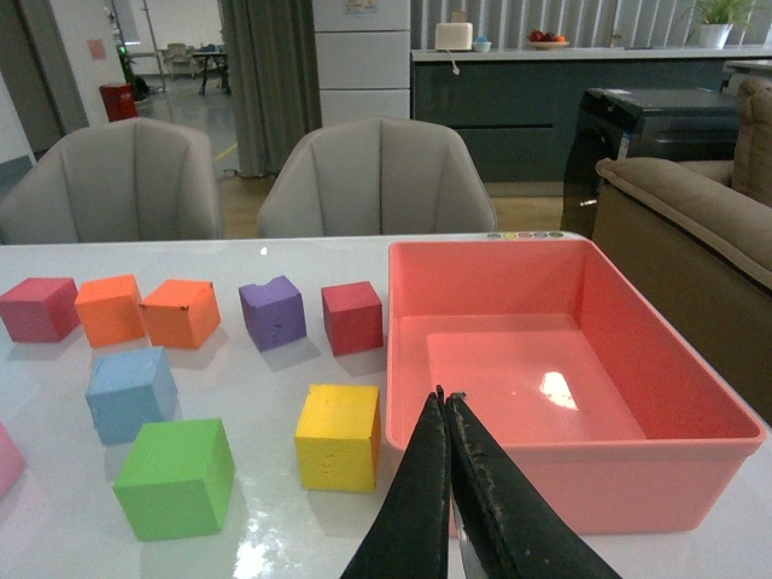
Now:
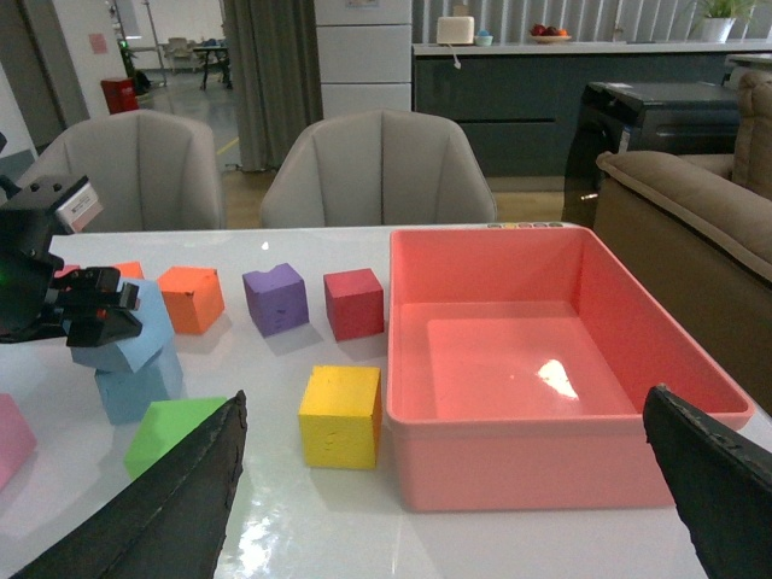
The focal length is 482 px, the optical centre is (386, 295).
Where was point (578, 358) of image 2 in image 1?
[581, 374]
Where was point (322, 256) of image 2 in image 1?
[320, 267]
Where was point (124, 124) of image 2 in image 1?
[121, 133]
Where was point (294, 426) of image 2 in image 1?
[291, 447]
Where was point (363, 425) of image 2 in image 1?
[362, 447]
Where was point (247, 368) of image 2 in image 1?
[243, 384]
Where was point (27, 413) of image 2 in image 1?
[16, 432]
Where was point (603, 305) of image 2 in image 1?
[606, 319]
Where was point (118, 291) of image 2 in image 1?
moved
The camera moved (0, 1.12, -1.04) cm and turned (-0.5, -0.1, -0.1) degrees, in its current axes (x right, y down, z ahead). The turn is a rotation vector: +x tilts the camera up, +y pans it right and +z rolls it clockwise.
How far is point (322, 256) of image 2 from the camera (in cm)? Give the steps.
In image 1: (320, 267)
Lens distortion: small
Without the rotation = (320, 267) rotated by (0.5, 0.1, 0.1) degrees = (321, 263)
Shift in y = 263 - 256 = 7 px, too small to triangulate
Depth ~ 78.2 cm
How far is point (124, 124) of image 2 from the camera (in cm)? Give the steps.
In image 1: (121, 133)
Lens distortion: small
Without the rotation = (121, 133) rotated by (0.5, 0.1, 0.1) degrees = (122, 128)
Shift in y = 128 - 124 = 4 px, too small to triangulate
Depth ~ 100.9 cm
